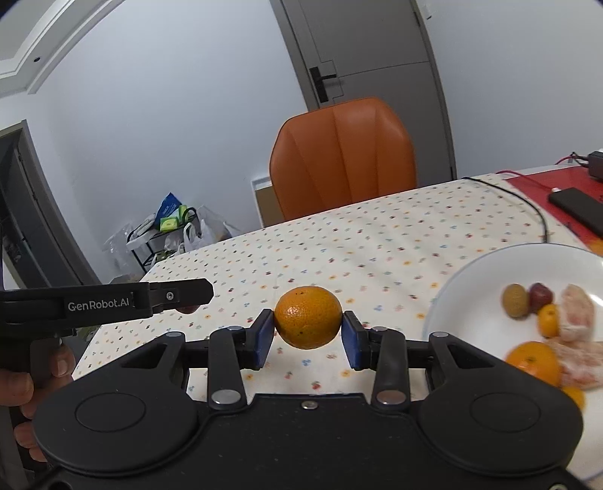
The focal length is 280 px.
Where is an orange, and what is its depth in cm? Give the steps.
Position in the image: (308, 317)
Opposite edges: (275, 320), (342, 314)
Size in pixels = sqrt((342 - 275)**2 + (320 - 314)**2) = 67 px
Real size ~ 3.2 cm
Distance = focal length * real size / size in pixels = 280 * 3.2 / 67 = 13.4 cm
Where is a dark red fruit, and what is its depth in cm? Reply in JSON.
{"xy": [540, 297], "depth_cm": 16.6}
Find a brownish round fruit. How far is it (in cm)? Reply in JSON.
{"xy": [514, 300], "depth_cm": 17.8}
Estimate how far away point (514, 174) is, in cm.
40.7
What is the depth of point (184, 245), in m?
1.728
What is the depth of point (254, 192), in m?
1.848
